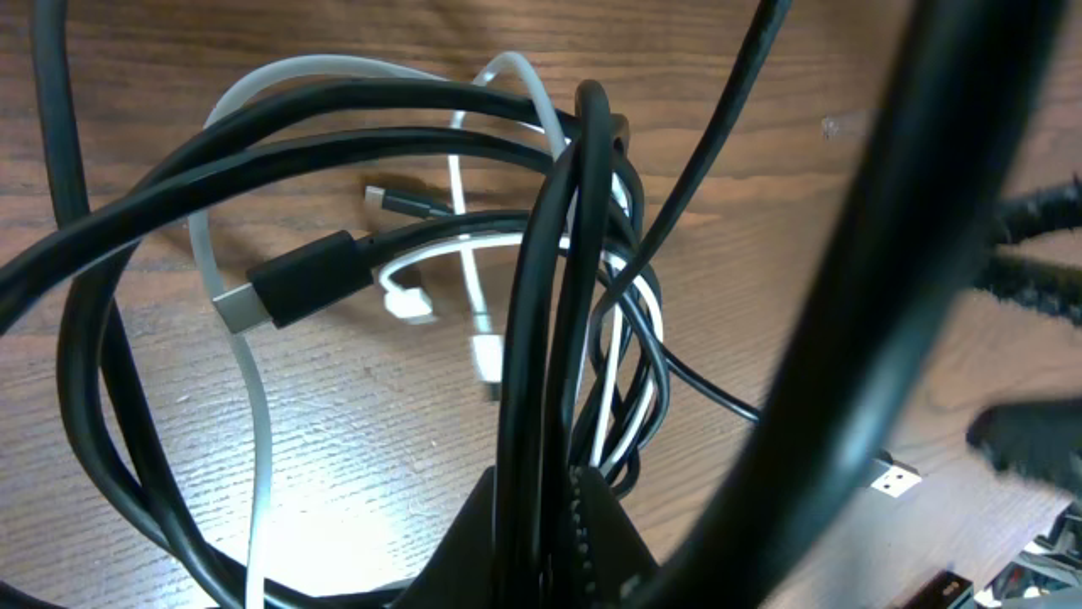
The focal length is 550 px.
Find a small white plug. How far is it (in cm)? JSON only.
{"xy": [408, 303], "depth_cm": 22.9}
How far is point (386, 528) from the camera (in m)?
0.236
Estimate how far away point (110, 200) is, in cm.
17.5
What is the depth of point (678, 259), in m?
0.304
